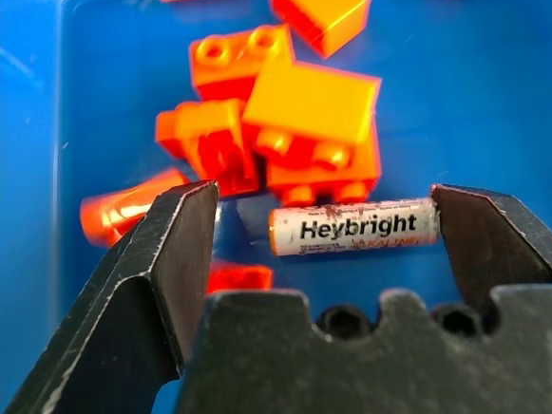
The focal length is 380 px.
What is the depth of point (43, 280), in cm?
11.0
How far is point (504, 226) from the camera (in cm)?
7.2
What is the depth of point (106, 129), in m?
0.130
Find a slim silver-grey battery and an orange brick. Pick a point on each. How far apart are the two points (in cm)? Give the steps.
Slim silver-grey battery: at (391, 223), depth ≈ 10.2 cm
Orange brick: at (226, 63), depth ≈ 11.2 cm
Difference in the image plane ≈ 6.6 cm
Depth difference = 11.2 − 10.2 = 1.0 cm
Straight-line distance = √(difference in the image plane² + depth difference²) = √(6.6² + 1.0²) = 6.7 cm
